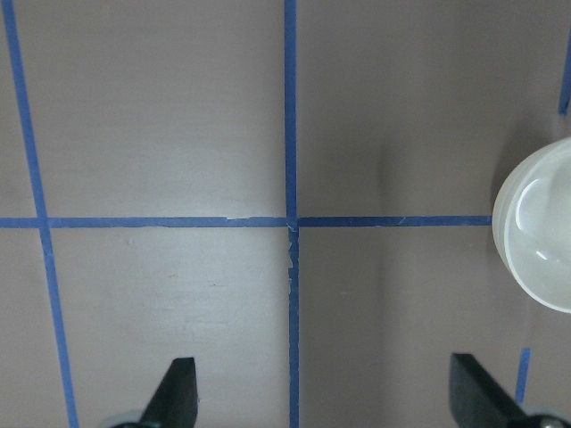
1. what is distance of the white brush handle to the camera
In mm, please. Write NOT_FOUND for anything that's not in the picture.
NOT_FOUND
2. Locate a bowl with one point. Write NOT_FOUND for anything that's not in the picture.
(539, 237)
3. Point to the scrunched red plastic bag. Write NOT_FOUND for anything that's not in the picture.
NOT_FOUND
